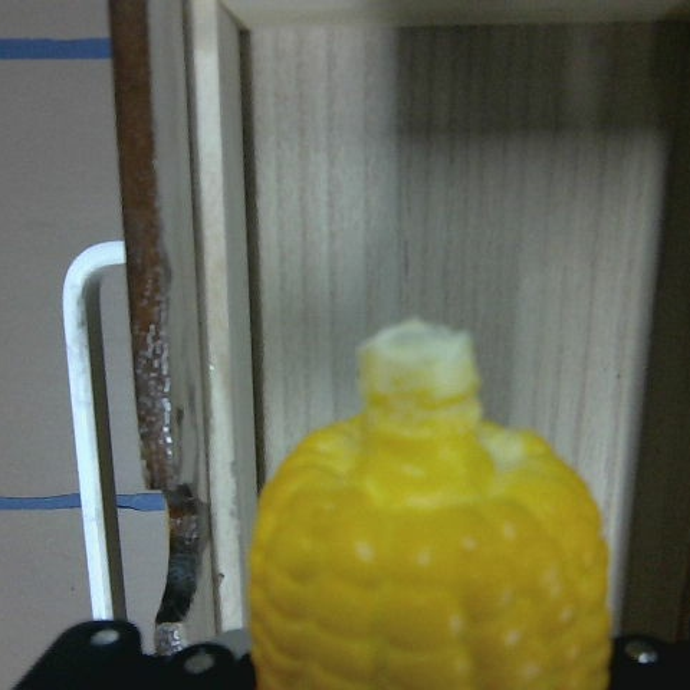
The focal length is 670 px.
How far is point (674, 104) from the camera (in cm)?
21.9
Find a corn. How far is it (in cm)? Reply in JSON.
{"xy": [429, 546], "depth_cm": 9.8}
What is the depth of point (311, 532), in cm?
10.3
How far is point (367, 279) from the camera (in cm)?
23.2
